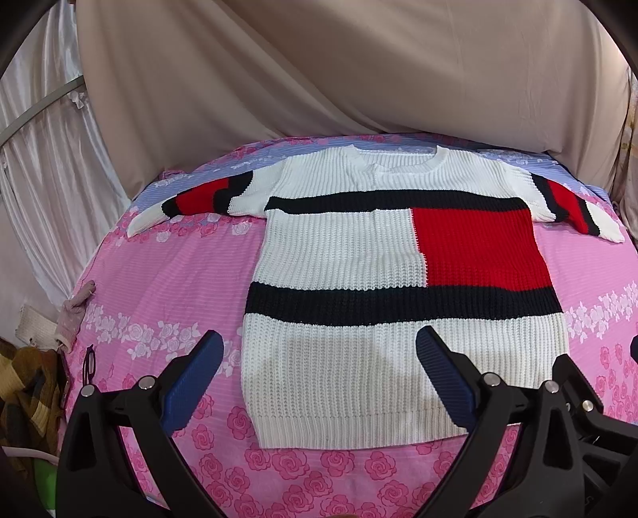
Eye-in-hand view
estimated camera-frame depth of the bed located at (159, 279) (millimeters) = 356
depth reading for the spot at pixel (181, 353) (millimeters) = 269
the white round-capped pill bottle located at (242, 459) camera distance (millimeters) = Not visible.
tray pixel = Tray not visible.
